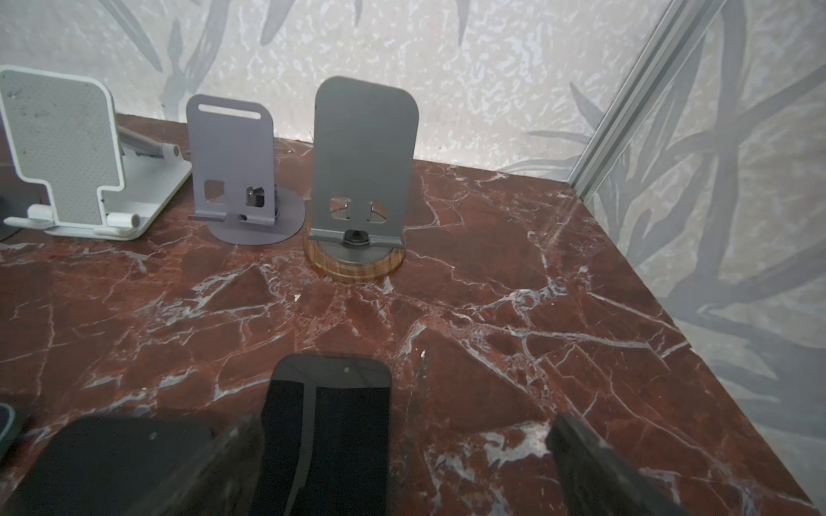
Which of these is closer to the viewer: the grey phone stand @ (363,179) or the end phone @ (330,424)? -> Should be the end phone.
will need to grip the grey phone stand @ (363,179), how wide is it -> Just about 2.7 inches.
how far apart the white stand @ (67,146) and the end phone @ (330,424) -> roughly 9.9 inches
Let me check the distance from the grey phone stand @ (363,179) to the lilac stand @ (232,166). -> Best guess: 3.9 inches.
